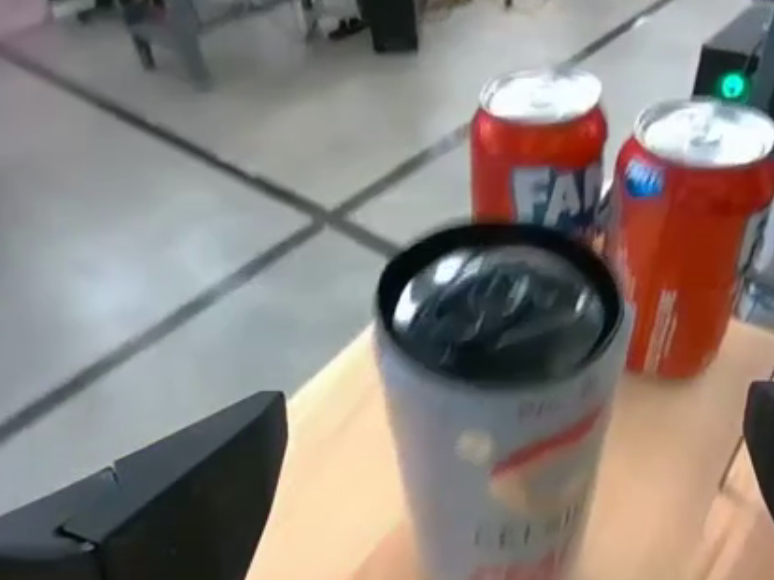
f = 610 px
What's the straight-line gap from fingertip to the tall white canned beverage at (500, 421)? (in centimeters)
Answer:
approx. 1.1 cm
